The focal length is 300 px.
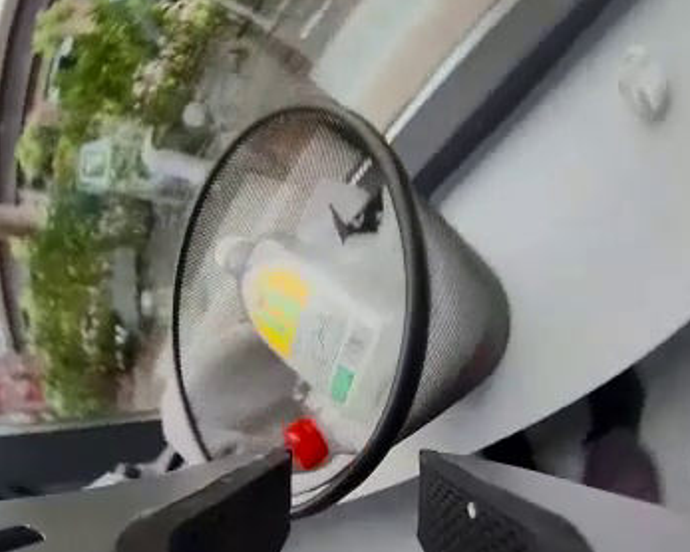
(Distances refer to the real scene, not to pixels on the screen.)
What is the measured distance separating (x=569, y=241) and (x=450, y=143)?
167 millimetres

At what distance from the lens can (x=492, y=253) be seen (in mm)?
319

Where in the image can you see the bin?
(460, 302)

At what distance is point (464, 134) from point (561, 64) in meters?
0.152

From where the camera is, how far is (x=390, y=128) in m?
0.367

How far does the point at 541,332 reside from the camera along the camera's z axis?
0.272 m

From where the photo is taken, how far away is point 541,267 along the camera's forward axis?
28.1cm

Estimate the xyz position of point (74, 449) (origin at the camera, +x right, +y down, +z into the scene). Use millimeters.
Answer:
(-610, 374, 464)

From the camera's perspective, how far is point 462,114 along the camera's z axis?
0.305 meters

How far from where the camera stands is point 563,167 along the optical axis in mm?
273

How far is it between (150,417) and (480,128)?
89.4cm

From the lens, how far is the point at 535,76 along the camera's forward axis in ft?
0.921

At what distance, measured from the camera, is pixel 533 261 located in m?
0.287

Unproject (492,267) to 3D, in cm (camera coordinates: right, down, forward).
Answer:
(16.4, -1.2, 31.7)
